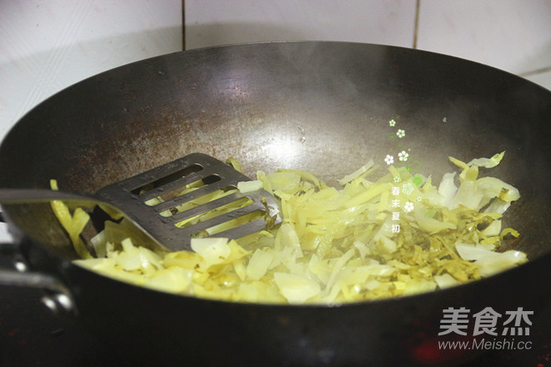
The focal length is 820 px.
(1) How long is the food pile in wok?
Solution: 0.245 metres.
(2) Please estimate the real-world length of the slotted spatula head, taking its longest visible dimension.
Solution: 0.105 metres.
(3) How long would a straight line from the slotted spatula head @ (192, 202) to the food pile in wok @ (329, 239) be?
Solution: 0.087 metres.
